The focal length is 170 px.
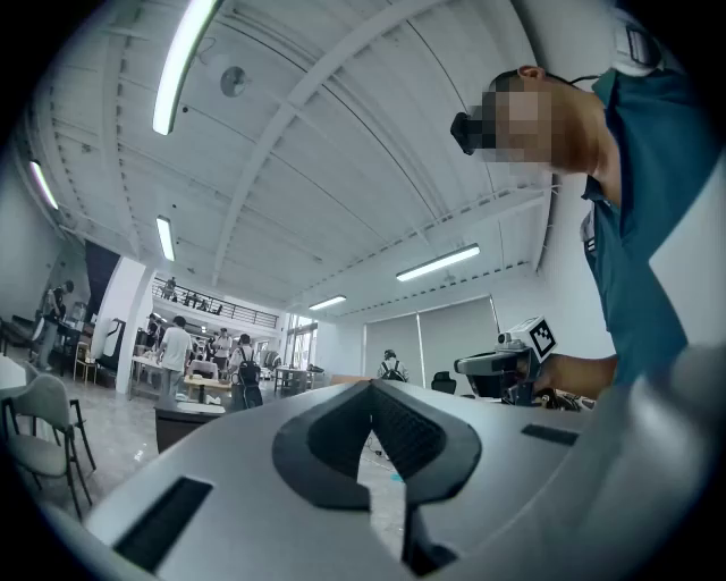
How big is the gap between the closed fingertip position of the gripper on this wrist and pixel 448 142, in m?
1.752

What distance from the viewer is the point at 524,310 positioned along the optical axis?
8.309 feet

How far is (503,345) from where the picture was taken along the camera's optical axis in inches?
10.58

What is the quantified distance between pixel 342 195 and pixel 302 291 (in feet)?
8.990

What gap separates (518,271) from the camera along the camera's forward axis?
2.685 metres

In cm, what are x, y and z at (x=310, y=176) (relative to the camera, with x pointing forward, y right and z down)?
(141.2, -52.5, -111.7)

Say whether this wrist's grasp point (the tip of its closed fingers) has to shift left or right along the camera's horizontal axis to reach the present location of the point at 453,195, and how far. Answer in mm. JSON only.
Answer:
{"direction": "right", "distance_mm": 927}

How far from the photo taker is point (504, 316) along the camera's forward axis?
2776mm

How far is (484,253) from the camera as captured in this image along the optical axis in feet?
7.952

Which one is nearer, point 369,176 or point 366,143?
point 366,143

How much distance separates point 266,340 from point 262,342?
0.185m

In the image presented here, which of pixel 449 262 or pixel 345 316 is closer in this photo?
pixel 449 262

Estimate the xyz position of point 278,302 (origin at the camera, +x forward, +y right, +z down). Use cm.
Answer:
(439.5, -237.2, 25.3)

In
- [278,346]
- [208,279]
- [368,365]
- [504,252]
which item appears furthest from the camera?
[278,346]

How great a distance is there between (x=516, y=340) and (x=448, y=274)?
3.168 metres

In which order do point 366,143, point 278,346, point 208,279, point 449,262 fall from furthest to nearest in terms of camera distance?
point 278,346 > point 208,279 > point 449,262 > point 366,143

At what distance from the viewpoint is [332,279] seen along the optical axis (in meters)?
3.231

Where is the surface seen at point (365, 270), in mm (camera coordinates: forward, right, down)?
(2757, 10, -366)

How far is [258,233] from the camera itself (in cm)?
208.3

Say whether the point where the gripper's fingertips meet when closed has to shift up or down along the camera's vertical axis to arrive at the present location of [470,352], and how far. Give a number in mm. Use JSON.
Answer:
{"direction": "down", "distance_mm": 1176}

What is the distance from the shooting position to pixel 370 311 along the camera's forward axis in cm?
495.9

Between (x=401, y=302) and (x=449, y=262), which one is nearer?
(x=449, y=262)

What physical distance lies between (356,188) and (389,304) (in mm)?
3407

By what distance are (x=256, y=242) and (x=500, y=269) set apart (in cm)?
431.5

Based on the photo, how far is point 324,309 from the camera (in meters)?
5.115

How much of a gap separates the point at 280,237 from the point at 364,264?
1.337m

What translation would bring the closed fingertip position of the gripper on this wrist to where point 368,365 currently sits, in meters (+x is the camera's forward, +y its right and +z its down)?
(4.518, 0.073, 2.006)
